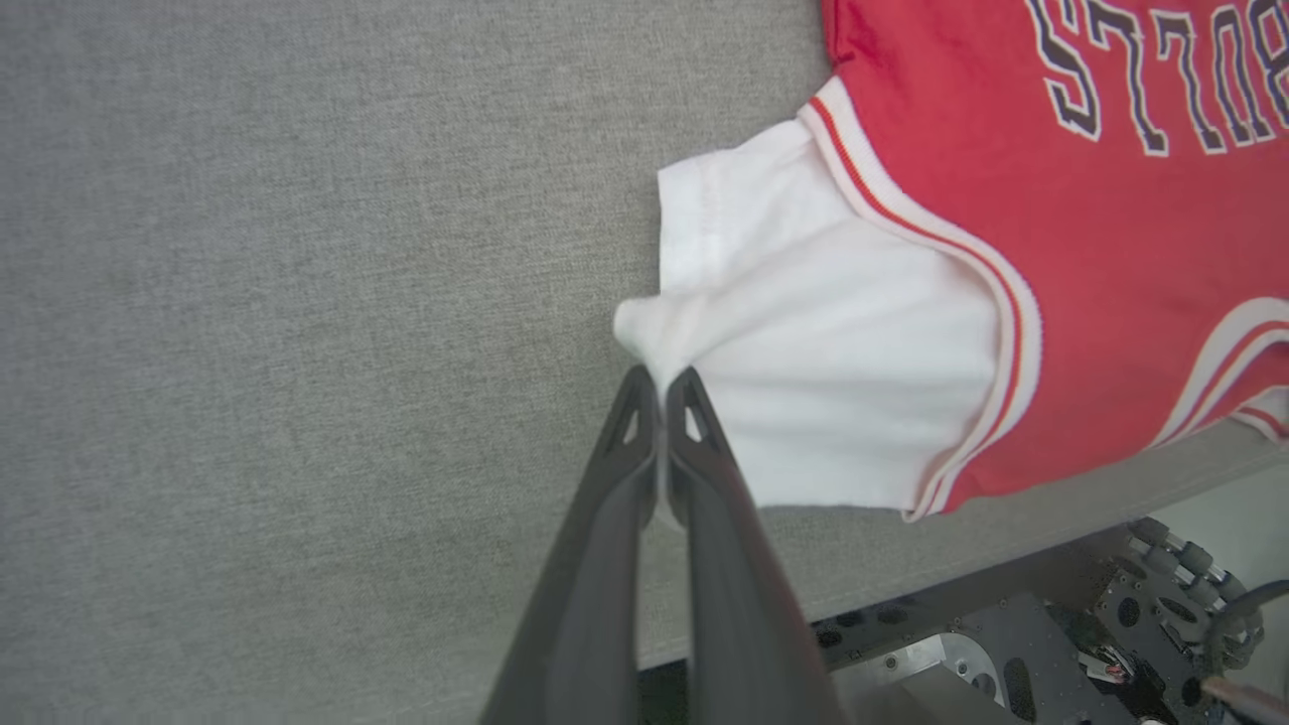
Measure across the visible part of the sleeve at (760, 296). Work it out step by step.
Physical span: about 12.0 cm
Edge pixels: (661, 209), (939, 454)
Apparent span = sqrt((939 - 661)^2 + (454 - 209)^2) = 371 px
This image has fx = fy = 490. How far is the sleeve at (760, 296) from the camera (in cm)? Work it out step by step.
Depth = focal length * physical span / apparent span = 490 * 12.0 / 371 = 15.8 cm
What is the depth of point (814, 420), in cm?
15.1
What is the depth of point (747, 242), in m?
0.149
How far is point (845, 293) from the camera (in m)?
0.149
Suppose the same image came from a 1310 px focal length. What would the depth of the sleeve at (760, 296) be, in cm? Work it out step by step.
Depth = focal length * physical span / apparent span = 1310 * 12.0 / 371 = 42.4 cm
